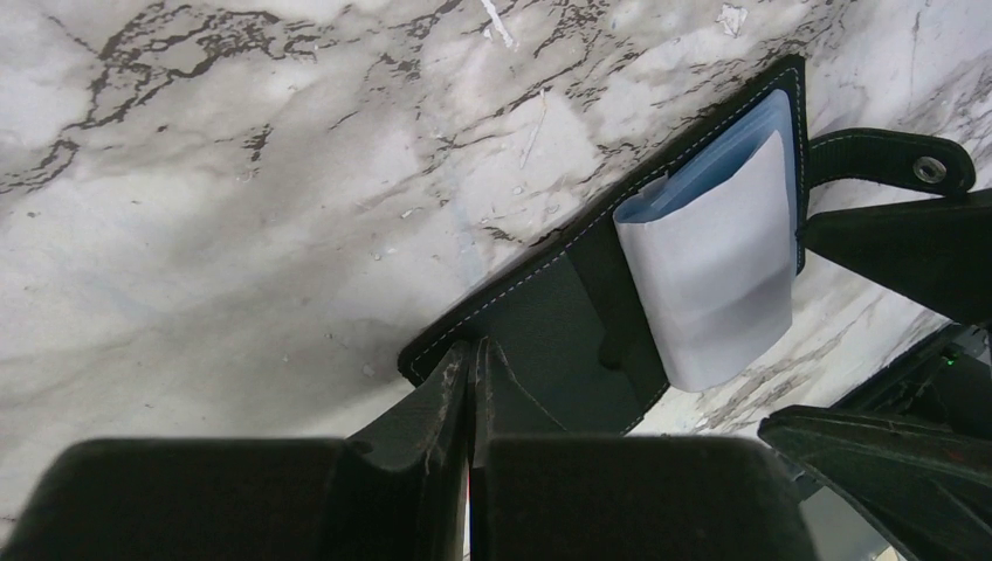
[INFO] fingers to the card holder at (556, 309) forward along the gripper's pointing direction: 1.5 cm.
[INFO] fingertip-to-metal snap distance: 16.6 cm.
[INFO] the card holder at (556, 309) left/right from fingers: Right: 2.5 cm.
